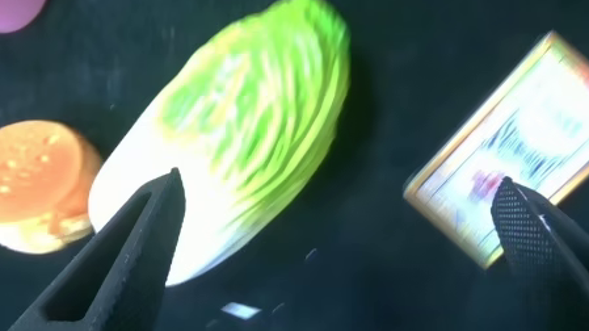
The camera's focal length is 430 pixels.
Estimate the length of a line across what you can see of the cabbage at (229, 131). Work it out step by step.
Physical size ~ 8.3 cm
Edges: (171, 81), (298, 191)
Size in pixels = sqrt((298 - 171)**2 + (191 - 81)**2) = 168 px
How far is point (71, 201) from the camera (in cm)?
23.6
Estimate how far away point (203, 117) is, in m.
0.197
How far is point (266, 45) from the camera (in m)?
0.190
